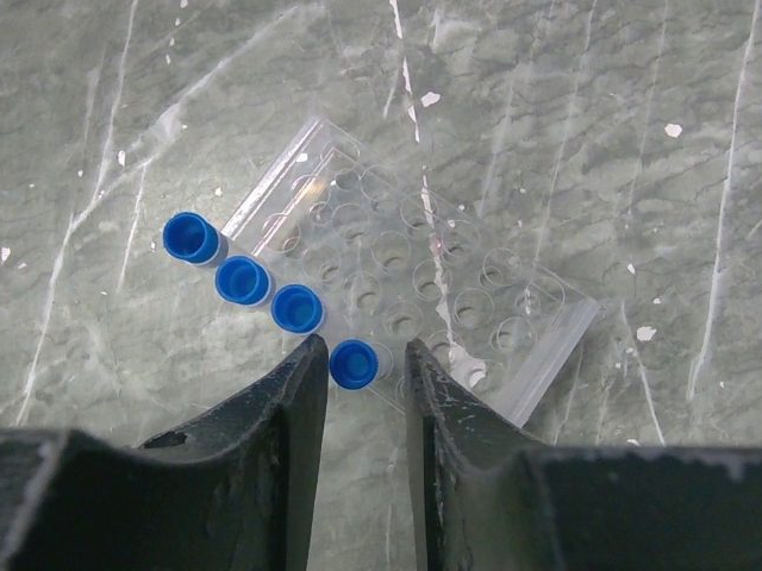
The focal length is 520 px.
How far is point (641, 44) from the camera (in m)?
0.239
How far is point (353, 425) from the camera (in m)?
0.217
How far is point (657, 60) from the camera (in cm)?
23.7
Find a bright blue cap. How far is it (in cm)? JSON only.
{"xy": [355, 357], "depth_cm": 14.2}
